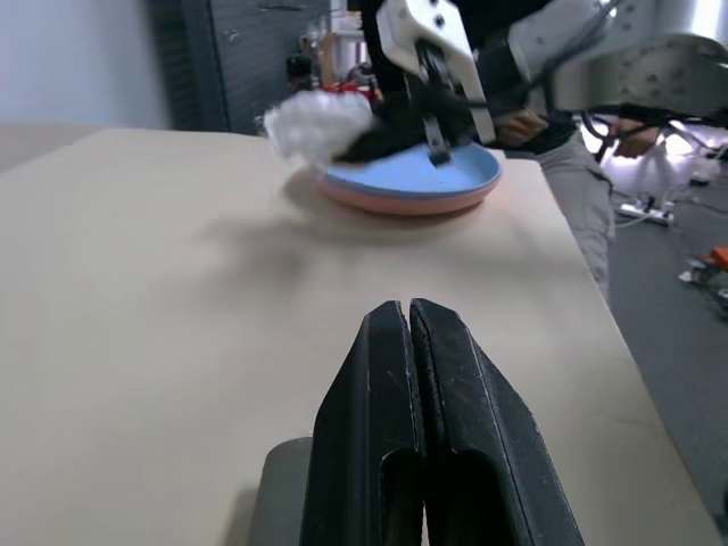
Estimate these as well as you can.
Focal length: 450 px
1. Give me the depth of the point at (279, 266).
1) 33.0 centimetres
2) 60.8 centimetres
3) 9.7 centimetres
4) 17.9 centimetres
1) 33.0 centimetres
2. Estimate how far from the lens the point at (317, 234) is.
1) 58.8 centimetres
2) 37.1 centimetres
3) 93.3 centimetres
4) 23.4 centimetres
2) 37.1 centimetres
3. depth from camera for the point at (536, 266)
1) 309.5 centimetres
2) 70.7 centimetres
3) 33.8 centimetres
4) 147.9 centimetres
3) 33.8 centimetres
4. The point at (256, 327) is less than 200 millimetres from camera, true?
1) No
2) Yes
1) No
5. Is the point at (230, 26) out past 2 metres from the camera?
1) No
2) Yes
1) No
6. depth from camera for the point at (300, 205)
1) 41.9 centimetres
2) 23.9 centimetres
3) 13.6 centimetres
1) 41.9 centimetres
